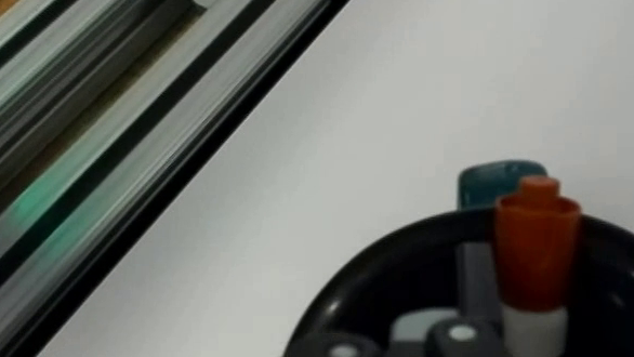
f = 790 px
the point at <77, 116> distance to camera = 37.9 centimeters
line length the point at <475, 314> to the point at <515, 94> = 20.4 centimeters
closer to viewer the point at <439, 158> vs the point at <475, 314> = the point at <475, 314>
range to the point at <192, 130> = 32.4 centimeters
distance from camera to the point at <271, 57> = 34.5 centimeters
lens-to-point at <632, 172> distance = 29.2 centimeters
